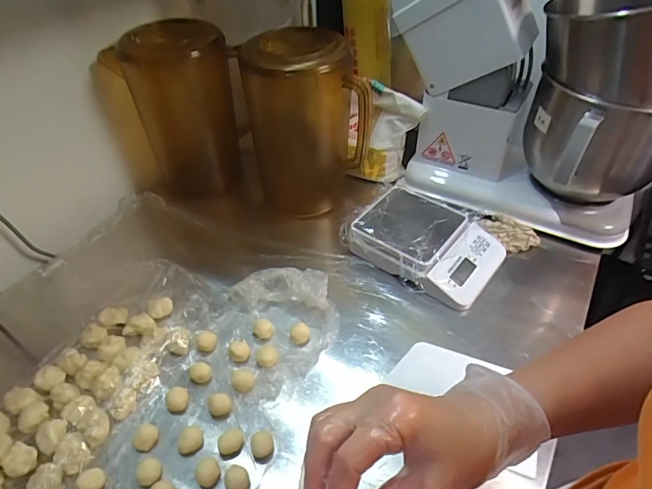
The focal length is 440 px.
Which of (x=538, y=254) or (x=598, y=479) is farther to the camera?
(x=538, y=254)

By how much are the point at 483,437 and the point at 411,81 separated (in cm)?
80.6

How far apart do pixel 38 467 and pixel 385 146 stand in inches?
29.11

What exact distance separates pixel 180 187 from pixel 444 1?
67.6 cm

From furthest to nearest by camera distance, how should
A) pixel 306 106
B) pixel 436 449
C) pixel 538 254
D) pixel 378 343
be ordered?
pixel 538 254
pixel 306 106
pixel 378 343
pixel 436 449

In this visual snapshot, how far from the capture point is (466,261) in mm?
714

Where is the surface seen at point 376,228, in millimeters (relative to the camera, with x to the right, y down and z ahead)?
(83, -27, 733)

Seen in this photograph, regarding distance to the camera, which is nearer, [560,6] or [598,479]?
[598,479]

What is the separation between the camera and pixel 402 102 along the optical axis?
812 millimetres

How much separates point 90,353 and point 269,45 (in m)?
0.551

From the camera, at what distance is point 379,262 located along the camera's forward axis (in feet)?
2.365

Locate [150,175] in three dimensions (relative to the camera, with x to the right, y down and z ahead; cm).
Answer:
(-41.3, -16.3, 101.8)

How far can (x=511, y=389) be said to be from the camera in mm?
299

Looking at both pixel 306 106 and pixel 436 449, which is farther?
pixel 306 106

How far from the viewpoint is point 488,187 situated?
0.843 meters

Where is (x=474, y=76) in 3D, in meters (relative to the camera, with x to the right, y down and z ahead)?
(0.247, -0.280, 0.740)

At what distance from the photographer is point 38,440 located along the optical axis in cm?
52.3

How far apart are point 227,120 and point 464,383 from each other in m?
0.735

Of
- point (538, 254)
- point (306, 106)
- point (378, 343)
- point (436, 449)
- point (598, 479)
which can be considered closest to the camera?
point (436, 449)

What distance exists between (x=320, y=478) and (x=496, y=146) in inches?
27.53

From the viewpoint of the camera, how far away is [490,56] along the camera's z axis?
2.363 ft

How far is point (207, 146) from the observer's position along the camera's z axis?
3.088ft

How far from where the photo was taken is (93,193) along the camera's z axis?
1.172 m
